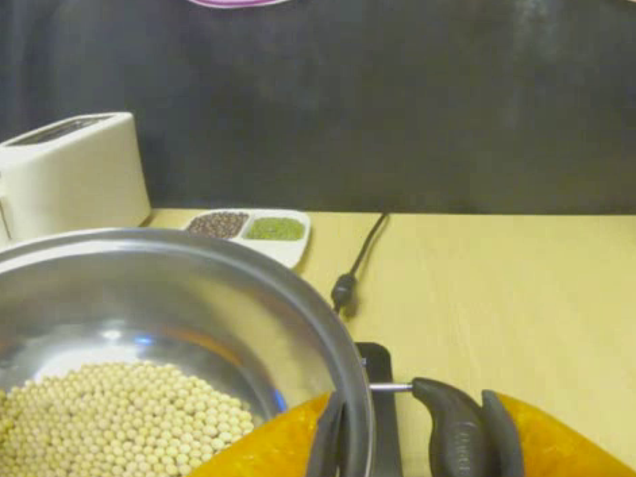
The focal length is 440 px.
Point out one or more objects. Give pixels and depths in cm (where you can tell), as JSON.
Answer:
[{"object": "pot", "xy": [122, 314], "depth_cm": 25.5}, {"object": "dark induction cooktop", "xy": [385, 456]}, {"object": "power cord", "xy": [349, 280]}]

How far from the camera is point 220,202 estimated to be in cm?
61.5

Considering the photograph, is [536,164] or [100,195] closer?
[100,195]

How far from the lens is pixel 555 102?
0.466 m

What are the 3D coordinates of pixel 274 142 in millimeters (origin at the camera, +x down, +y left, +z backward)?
(-141, 60, -557)

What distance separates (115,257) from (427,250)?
0.347m

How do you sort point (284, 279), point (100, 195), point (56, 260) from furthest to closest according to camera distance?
point (100, 195)
point (56, 260)
point (284, 279)

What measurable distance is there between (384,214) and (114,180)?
34.3cm

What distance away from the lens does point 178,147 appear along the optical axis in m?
0.577

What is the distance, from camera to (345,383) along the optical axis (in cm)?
14.1

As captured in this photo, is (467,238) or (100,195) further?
(467,238)

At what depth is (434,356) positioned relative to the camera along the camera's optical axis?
332mm

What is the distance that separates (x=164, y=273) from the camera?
9.41 inches

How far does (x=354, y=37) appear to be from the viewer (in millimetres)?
466

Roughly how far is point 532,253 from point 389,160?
0.226 m

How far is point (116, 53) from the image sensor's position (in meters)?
0.502

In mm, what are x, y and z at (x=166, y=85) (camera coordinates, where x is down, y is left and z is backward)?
(-225, 214, -528)

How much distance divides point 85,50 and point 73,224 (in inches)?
11.95
